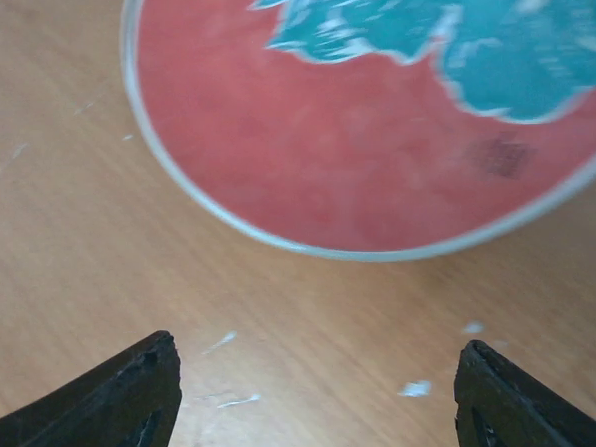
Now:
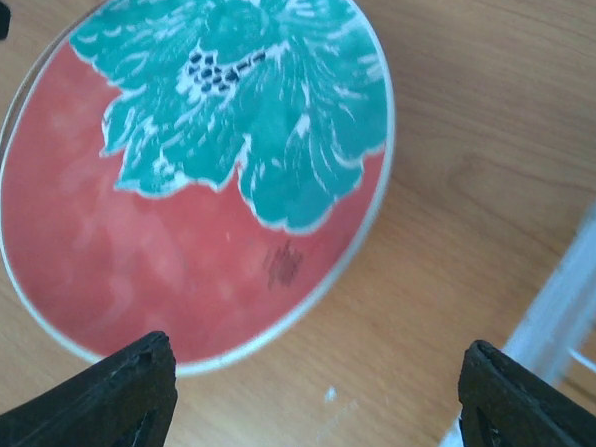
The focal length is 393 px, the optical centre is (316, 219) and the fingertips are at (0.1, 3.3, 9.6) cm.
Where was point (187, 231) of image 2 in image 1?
[363, 107]
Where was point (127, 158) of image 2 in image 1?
[287, 15]
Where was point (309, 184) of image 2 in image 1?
[543, 68]
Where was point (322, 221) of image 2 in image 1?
[561, 113]
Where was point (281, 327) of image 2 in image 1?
[494, 230]
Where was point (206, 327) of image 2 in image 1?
[387, 215]
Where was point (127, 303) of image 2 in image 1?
[281, 174]
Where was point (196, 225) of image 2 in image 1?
[375, 101]
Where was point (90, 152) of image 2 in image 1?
[241, 3]
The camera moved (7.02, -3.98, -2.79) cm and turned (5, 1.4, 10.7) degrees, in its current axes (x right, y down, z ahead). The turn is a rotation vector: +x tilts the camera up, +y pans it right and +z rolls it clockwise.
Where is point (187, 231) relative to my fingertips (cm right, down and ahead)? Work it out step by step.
Match in image 1: (363, 107)
Lens distortion: small
Corrected for the turn = (363, 107) rotated by (-5, -1.4, -10.7) degrees = (335, 138)
Parallax in x = 335 - 187 = 148 px
Pixels from centre = 335 - 316 = 19 px
Depth = (focal length · move right - pixels from centre · move ahead) / parallax = (393 · 7.02 - 19 · (-2.79)) / 148 = (2758.86 - (-53.01)) / 148 = 2811.87 / 148 = 19.0 cm
Right of the camera = (x - centre x) · depth / focal length = (187 - 316) · 19.0 / 393 = -6.2 cm
Down from the camera = (y - centre y) · depth / focal length = (231 - 219) · 19.0 / 393 = 0.6 cm
From the fingertips = (right, down, depth) - fingertips = (-6.2, 0.6, 19.0) - (0.1, 3.3, 9.6) = (-6.3, -2.7, 9.4) cm
Would closing now pinch that exact spot? no
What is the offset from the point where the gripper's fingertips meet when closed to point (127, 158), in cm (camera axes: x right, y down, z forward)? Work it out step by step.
Match in image 1: (287, 15)
Lens distortion: small
Corrected for the turn = (287, 15) rotated by (-5, -1.4, -10.7) degrees = (246, 65)
Parallax in x = 246 - 127 = 119 px
Pixels from centre = 246 - 316 = -70 px
Depth = (focal length · move right - pixels from centre · move ahead) / parallax = (393 · 7.02 - (-70) · (-2.79)) / 119 = (2758.86 - 195.3) / 119 = 2563.56 / 119 = 21.5 cm
Right of the camera = (x - centre x) · depth / focal length = (127 - 316) · 21.5 / 393 = -10.3 cm
Down from the camera = (y - centre y) · depth / focal length = (158 - 219) · 21.5 / 393 = -3.3 cm
From the fingertips = (right, down, depth) - fingertips = (-10.3, -3.3, 21.5) - (0.1, 3.3, 9.6) = (-10.4, -6.6, 11.9) cm
Would closing now pinch that exact spot? no
